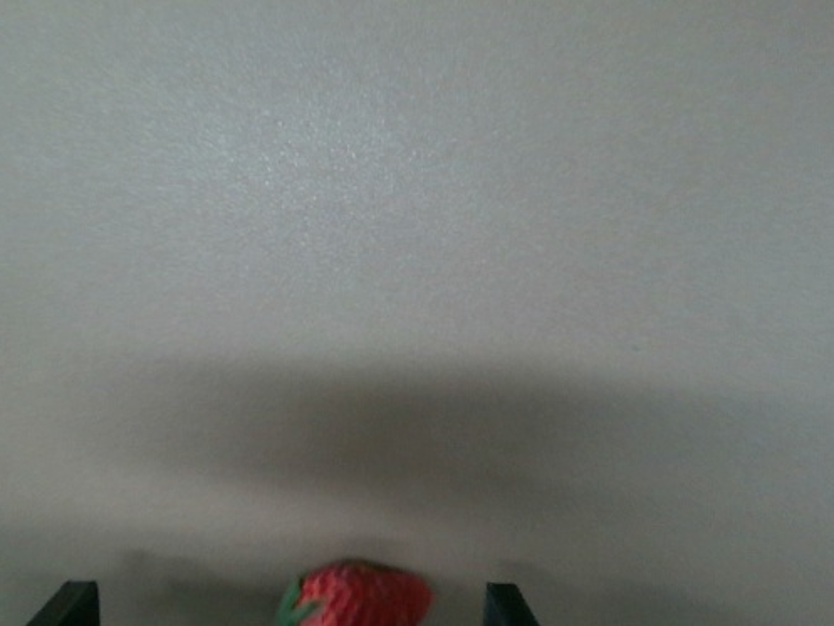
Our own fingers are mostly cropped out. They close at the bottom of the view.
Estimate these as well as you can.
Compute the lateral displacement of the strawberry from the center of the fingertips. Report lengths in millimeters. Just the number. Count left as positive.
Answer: -14
